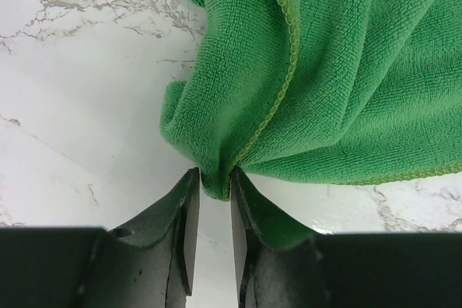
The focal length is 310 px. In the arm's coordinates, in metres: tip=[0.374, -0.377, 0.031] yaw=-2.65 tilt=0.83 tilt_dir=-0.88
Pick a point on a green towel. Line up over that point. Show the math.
Green towel: at (326, 79)
Spot straight below the gripper: (214, 175)
Offset right in the image: about 0.048 m
Offset up in the image: about 0.043 m
Image right, in the arm's axes = (cos(yaw), sin(yaw)) = (cos(-2.65), sin(-2.65)) = (-0.882, -0.472)
Image up, in the arm's axes = (-sin(yaw), cos(yaw)) = (0.472, -0.882)
Move = offset right * image right + offset up * image up = 0.048 * (-0.882, -0.472) + 0.043 * (0.472, -0.882) = (-0.022, -0.061) m
New position = tip + move = (0.374, -0.377) + (-0.022, -0.061) = (0.352, -0.438) m
Length of the move = sqrt((-0.022)^2 + (-0.061)^2) = 0.065 m
Already lined up (within 0.02 m)? 0.065 >= 0.02, so no
